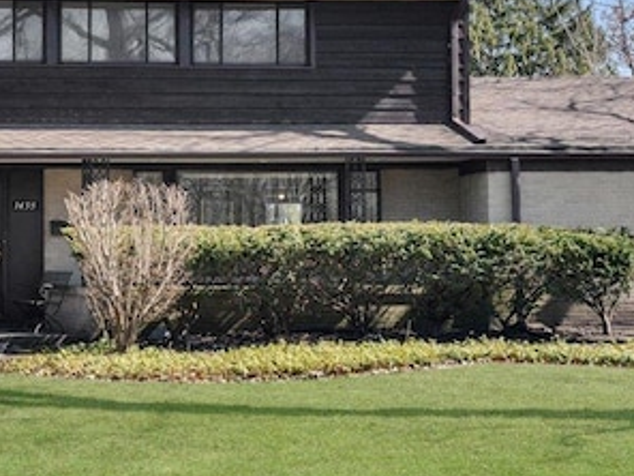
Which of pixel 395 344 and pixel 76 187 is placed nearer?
pixel 395 344

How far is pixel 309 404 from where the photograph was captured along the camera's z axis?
9035mm

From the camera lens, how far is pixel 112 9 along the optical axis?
15.7 metres

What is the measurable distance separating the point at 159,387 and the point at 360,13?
852 centimetres

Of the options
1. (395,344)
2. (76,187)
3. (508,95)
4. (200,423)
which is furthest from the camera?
(508,95)

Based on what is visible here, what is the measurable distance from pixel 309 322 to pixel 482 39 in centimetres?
2268

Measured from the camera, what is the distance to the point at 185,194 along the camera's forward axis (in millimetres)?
14375

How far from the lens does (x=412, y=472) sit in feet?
21.9

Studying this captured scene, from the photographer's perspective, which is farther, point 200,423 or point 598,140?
point 598,140

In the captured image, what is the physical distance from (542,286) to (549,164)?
7.86 ft

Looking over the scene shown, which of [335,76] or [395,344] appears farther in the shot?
[335,76]

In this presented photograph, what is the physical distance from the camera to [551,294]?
14.3 meters

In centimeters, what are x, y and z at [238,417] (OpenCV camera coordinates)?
(-63, 142, 842)

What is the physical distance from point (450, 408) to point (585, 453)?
173 cm

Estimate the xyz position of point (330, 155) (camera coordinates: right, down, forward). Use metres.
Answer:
(0.19, -1.17, 14.89)

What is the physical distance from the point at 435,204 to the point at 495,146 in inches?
58.6

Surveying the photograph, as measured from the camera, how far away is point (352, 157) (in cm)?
1492

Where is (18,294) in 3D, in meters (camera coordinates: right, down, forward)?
(-4.42, 0.85, 15.25)

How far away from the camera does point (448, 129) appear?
16.4 m

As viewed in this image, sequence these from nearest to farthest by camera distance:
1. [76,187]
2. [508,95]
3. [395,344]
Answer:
[395,344] → [76,187] → [508,95]

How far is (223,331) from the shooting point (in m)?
13.8

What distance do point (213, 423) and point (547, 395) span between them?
304 cm

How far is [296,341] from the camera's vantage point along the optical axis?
522 inches
